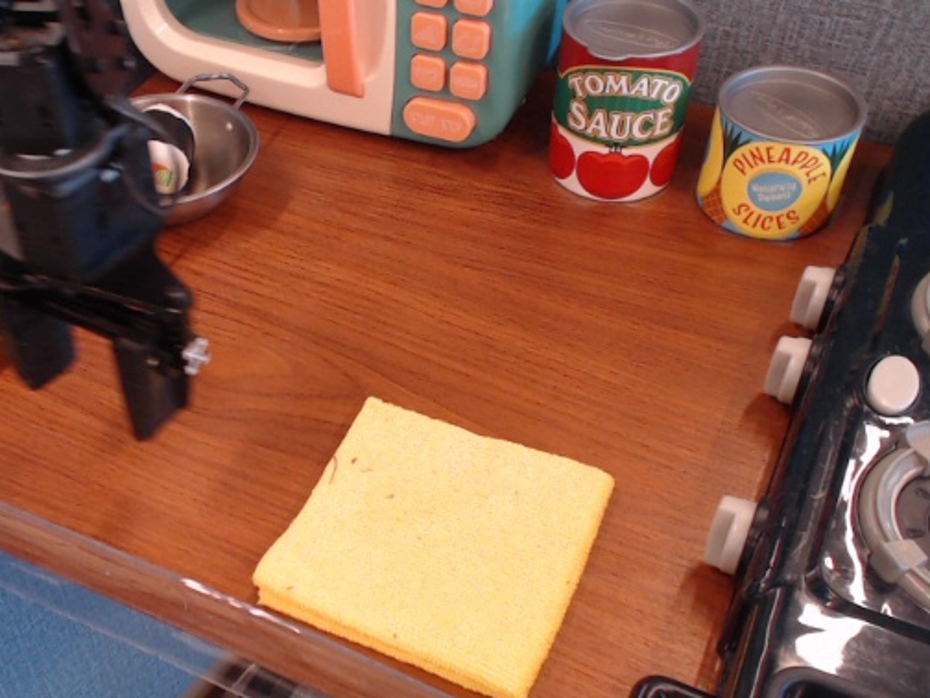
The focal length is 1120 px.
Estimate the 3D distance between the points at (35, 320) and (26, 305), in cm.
1.0
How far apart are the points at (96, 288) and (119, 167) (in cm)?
4.1
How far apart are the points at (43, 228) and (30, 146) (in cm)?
3.0
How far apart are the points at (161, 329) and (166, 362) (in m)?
0.01
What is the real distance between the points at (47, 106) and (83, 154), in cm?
2.0
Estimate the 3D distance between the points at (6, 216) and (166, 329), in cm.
8.0
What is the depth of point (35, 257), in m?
0.38
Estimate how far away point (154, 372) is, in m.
0.38
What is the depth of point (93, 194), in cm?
36.4
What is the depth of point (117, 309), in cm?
39.4
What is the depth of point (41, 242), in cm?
37.1
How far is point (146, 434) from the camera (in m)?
0.40
